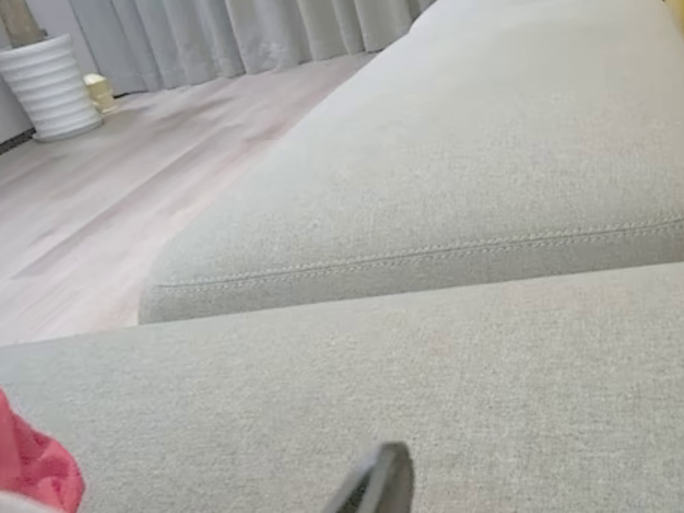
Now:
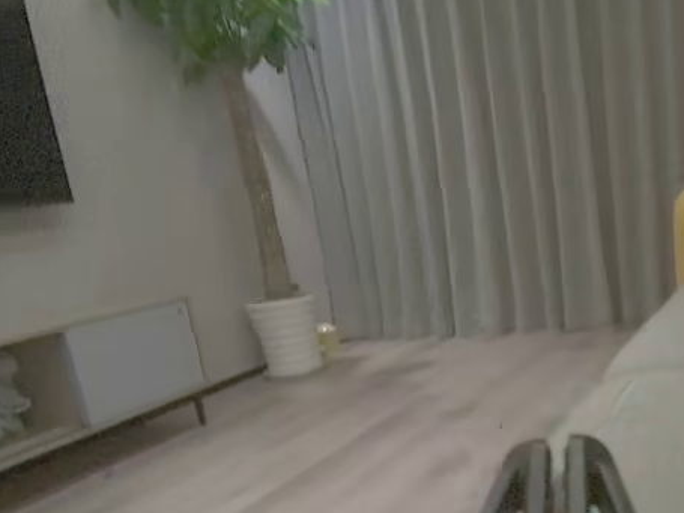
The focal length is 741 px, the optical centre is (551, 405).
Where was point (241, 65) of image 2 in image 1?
out of view
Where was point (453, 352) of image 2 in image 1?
[247, 87]
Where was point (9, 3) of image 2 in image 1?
out of view
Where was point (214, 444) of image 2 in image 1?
[0, 205]
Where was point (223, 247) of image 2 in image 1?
out of view
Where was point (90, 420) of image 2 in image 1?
out of view
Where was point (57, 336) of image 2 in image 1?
out of view
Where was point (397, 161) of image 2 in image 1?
out of view
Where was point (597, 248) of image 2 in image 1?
out of view
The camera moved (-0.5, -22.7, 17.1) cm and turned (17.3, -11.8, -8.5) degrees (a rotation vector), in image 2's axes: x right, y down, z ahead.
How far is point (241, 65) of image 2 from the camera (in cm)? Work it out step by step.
Match in image 1: out of view, so can't triangulate
Depth by eye ≈ 316.4 cm
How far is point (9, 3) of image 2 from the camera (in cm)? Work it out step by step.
Match in image 1: out of view, so can't triangulate
Depth by eye ≈ 243.0 cm
